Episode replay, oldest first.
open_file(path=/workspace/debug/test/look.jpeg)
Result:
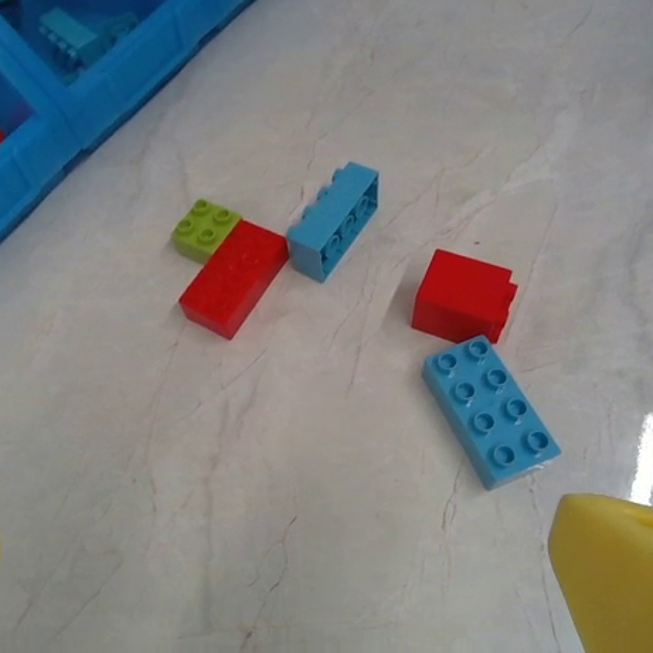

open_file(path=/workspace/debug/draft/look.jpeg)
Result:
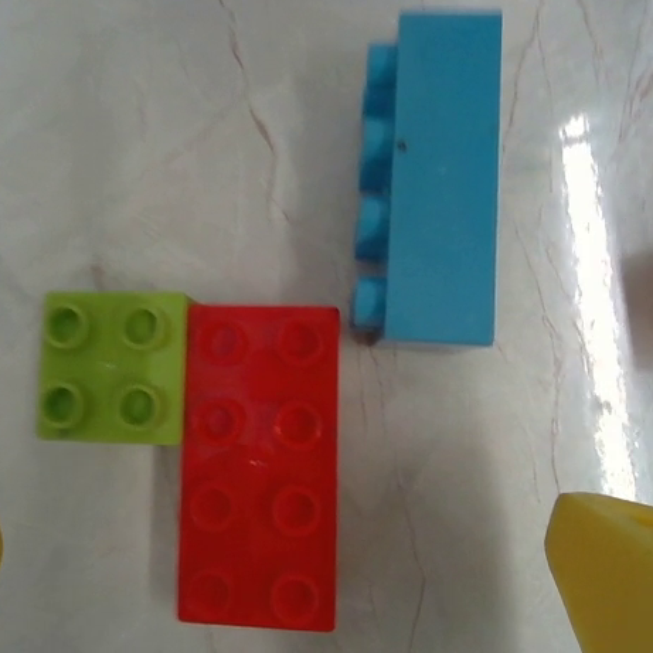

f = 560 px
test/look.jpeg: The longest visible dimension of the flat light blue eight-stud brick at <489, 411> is 6.4 cm.
